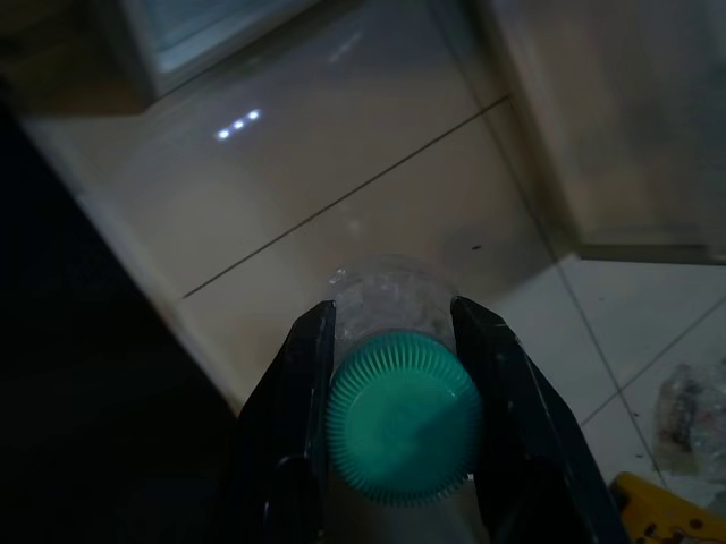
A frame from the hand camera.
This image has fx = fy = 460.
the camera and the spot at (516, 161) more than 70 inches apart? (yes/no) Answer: No.
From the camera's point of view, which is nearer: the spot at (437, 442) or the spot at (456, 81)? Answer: The spot at (437, 442).
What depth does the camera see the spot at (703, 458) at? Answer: 32.7 inches.
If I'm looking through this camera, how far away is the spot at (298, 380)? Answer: 3.0 inches.
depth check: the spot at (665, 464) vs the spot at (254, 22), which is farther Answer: The spot at (665, 464).
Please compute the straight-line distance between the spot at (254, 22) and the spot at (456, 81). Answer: 14.8 inches.
